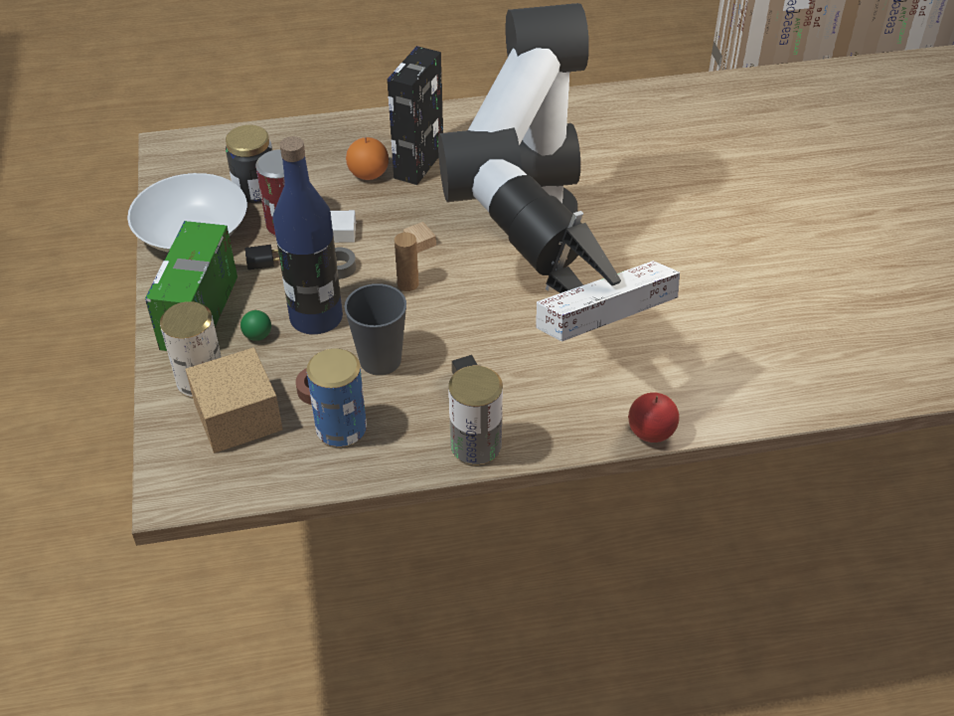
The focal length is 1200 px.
Query: is the box at (415,113) behind the cup at (377,340) depth-wise
Result: yes
Query: Estimate the distance between the camera and the cylinder at (406,262). Answer in m.
Result: 1.71 m
Query: Where along the depth axis is the surface at (130,353), counting from the camera (m)?
Result: 2.60 m
Query: What's the depth of the plug at (260,257) in this frame (m)?
Result: 1.77 m
Query: How far back from the lens is the surface at (793,31) (m)?
Result: 2.36 m
Query: Tell me how far it is between the cylinder at (406,262) and the cup at (377,340). Answer in m.
Result: 0.18 m
Query: Quick one: the surface at (540,14) nearer the lens than the surface at (320,77)?
Result: yes
Query: distance from camera to the surface at (767,491) (m)?
Result: 2.34 m
